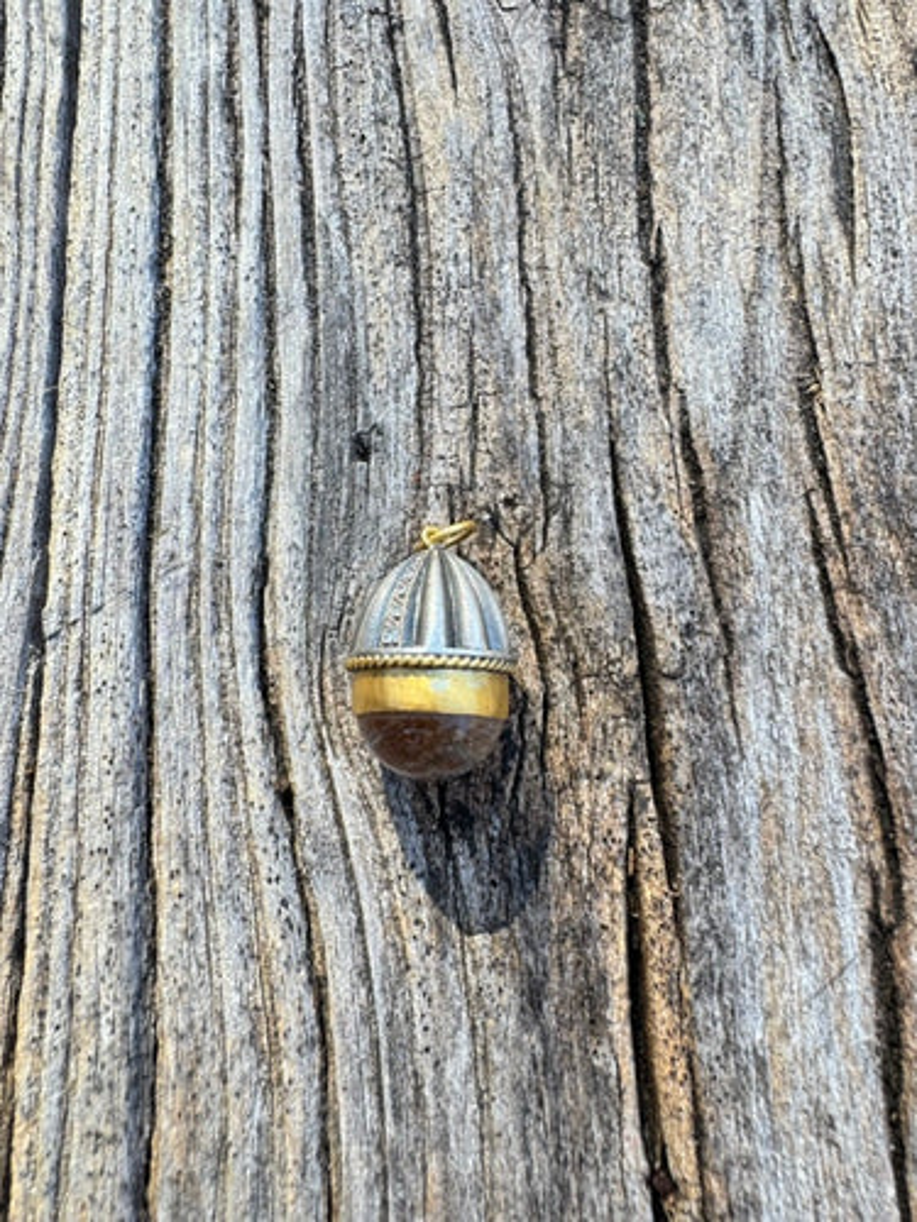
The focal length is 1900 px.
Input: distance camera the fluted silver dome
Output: 18.3 centimetres
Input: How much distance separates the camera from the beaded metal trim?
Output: 18.2 centimetres
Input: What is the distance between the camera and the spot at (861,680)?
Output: 19.0 centimetres
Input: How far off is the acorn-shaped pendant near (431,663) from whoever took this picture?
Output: 18.2 centimetres
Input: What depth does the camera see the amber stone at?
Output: 18.1 centimetres
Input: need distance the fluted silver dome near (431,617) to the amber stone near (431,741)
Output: 1.2 centimetres
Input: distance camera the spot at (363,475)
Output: 19.9 centimetres
